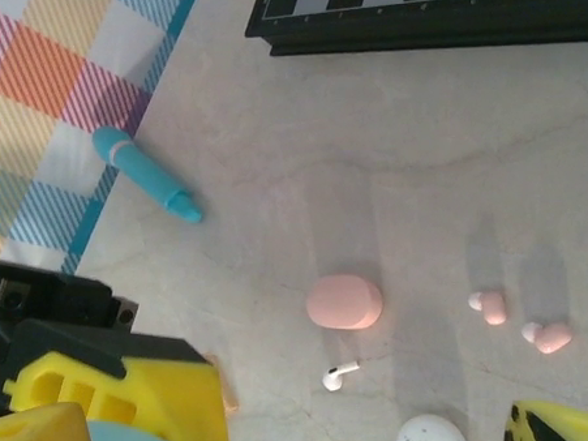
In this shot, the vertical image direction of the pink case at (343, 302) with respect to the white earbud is up.
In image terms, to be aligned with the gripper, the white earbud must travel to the left.
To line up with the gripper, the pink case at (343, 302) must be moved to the left in this image.
